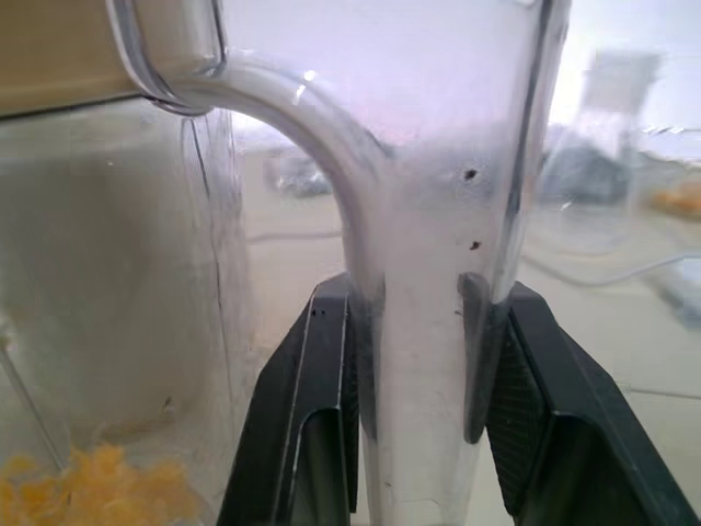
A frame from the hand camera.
<question>How far off is the point at column 529, row 368 from whoever took this picture?</question>
<answer>6.4 cm</answer>
<question>What depth would a depth sensor at the camera report for the point at column 552, row 368?</question>
<answer>6.4 cm</answer>
<question>Is the camera more than 10 cm away from the point at column 344, row 435?</question>
<answer>no</answer>
